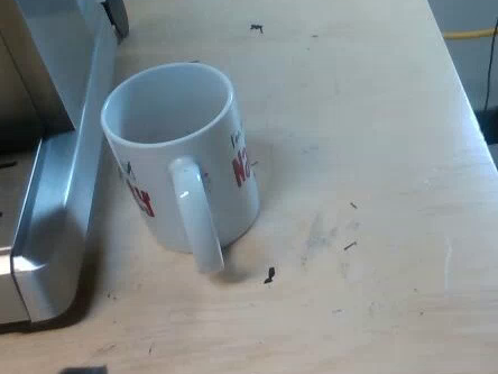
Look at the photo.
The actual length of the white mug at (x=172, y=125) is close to 0.123 m.
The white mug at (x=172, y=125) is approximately 0.076 m in width.
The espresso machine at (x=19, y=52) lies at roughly 0.441 m from the camera.
